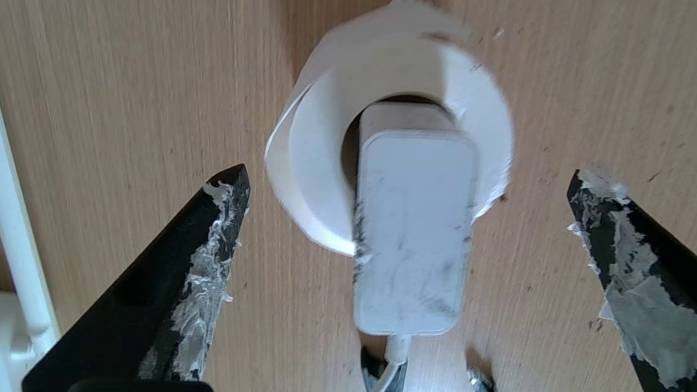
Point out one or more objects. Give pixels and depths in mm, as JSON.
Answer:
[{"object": "paper roll", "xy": [321, 174], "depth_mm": 161}, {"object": "adapter", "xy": [411, 226], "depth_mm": 119}]

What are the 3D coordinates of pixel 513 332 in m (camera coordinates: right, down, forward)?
(0.118, 0.098, 0.299)

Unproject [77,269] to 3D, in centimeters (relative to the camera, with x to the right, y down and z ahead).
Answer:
(-18.1, 4.9, 29.5)

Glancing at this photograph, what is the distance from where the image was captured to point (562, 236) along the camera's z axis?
271 millimetres

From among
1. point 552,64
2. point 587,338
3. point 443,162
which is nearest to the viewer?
point 443,162

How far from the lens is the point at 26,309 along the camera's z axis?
0.28 metres

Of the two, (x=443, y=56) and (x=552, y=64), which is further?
(x=552, y=64)

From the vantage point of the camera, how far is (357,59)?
14.7 cm

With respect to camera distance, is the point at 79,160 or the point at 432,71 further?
the point at 79,160

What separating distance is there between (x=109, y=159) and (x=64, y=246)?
0.07m

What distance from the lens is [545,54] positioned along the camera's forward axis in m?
0.23

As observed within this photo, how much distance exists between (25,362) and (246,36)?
0.25 meters

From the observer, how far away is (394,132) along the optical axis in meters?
0.11

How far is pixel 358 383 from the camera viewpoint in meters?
0.32

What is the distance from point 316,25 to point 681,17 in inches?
7.87

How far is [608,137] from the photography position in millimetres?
247

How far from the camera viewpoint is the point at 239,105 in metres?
0.25

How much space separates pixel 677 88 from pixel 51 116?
366 mm
